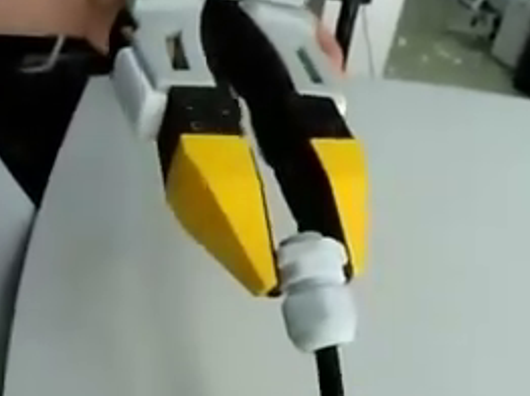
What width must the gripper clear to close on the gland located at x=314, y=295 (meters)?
0.018 meters or so.
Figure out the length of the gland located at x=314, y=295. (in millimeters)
My estimate is 32 millimeters.
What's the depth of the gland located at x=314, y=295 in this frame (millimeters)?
Roughly 109 millimeters from the viewpoint.
